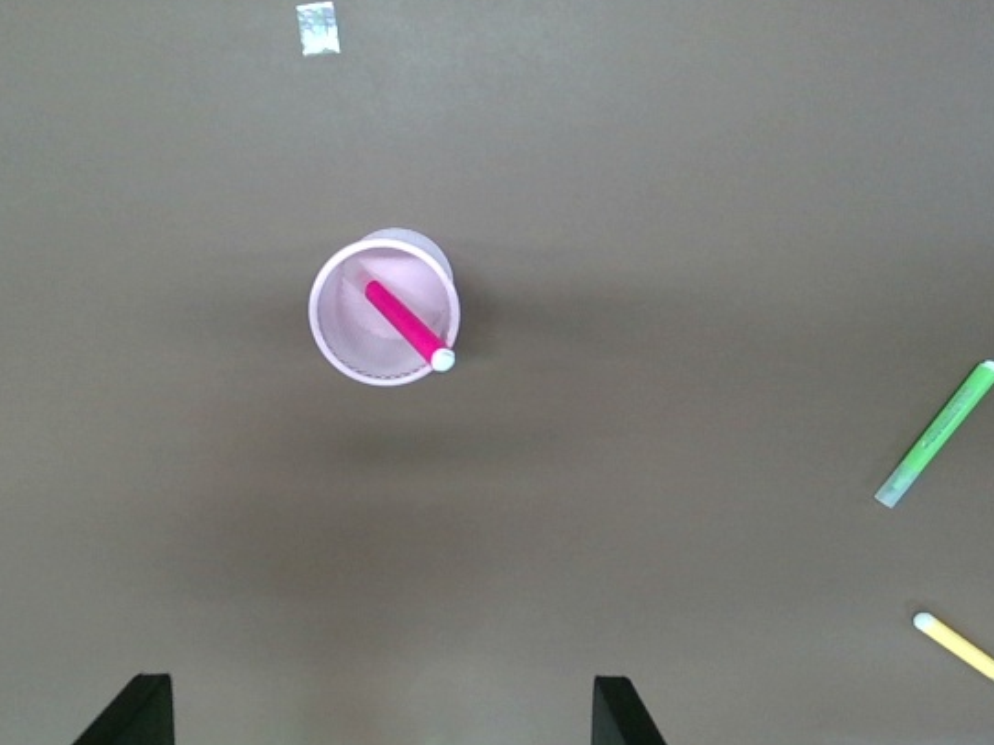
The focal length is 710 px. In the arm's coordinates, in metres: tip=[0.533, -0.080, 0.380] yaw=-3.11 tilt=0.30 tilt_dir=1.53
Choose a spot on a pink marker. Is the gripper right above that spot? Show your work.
Pink marker: pixel (428, 344)
Spot straight below the gripper: (424, 334)
Gap right in the picture: about 0.003 m
Gap up in the picture: about -0.004 m
Picture right, in the arm's axes = (cos(yaw), sin(yaw)) = (cos(-3.11), sin(-3.11)) = (-1.000, -0.032)
Picture up, in the arm's axes = (-sin(yaw), cos(yaw)) = (0.032, -1.000)
Move = gap right * picture right + gap up * picture up = 0.003 * (-1.000, -0.032) + (-0.004) * (0.032, -1.000) = (-0.003, 0.004) m
Goal = tip + move = (0.533, -0.080) + (-0.003, 0.004) = (0.530, -0.076) m
Distance to move = sqrt((-0.003)^2 + 0.004^2) = 0.005 m
Lined up (within 0.02 m)? 0.005 < 0.02, so yes
